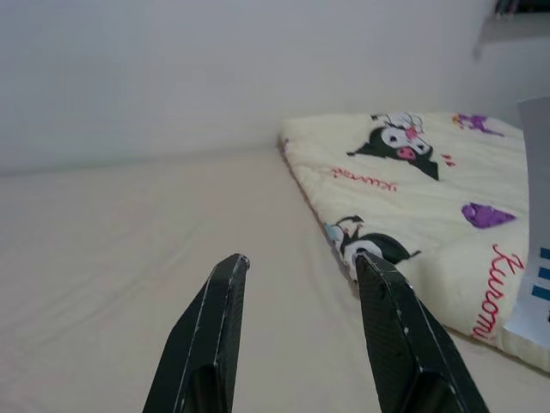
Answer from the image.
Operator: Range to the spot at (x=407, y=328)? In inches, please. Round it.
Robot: 3
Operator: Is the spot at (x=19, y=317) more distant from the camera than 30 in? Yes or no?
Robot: no
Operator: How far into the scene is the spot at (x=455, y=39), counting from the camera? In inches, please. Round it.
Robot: 37
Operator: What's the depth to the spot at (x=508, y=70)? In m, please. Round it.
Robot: 1.03
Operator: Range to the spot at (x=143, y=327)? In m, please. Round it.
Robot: 0.52
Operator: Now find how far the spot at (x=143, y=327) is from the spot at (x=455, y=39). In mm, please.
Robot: 1009
